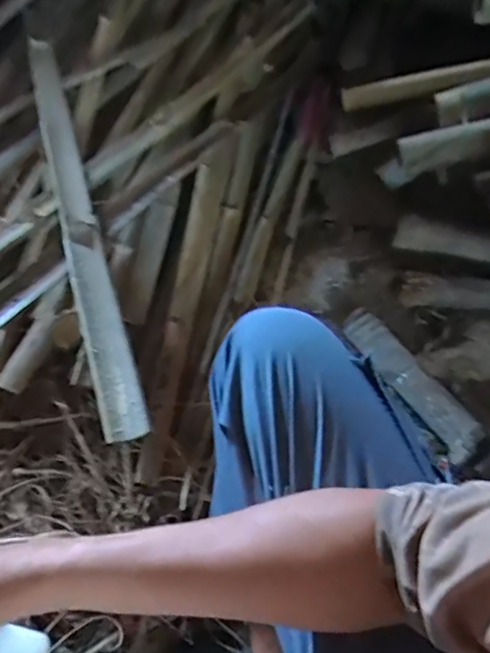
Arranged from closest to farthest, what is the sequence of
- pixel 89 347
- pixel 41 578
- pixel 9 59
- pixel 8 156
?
pixel 41 578
pixel 89 347
pixel 8 156
pixel 9 59

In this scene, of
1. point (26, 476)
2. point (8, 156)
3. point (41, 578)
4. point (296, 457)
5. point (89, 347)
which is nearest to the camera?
point (41, 578)

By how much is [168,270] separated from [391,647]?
63.1cm

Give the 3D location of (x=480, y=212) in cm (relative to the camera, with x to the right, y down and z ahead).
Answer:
(35.9, -17.3, 87.6)

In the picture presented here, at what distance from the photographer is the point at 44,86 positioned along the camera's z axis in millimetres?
990

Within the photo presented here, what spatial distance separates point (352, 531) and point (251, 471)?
0.484 ft

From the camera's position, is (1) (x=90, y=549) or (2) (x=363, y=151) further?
(2) (x=363, y=151)

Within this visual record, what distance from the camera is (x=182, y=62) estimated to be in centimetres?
108.5

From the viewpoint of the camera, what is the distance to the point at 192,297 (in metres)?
0.893

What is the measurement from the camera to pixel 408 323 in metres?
0.920

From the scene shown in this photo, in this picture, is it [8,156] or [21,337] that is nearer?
[21,337]

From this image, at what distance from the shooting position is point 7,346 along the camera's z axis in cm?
80.4

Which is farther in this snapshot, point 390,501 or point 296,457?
point 296,457

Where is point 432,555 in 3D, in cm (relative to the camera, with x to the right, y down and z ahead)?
(10.5, 12.8, 31.9)

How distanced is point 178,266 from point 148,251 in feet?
0.174

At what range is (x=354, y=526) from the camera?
37.0cm

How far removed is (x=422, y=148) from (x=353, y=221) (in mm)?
228

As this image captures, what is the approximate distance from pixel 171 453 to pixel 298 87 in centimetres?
78.7

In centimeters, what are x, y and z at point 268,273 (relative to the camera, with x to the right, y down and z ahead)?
(4.2, -9.2, 99.9)

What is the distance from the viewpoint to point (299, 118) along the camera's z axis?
45.47 inches

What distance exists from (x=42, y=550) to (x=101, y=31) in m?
1.038

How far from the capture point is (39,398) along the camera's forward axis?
81.2 centimetres

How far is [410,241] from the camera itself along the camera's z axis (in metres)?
0.998
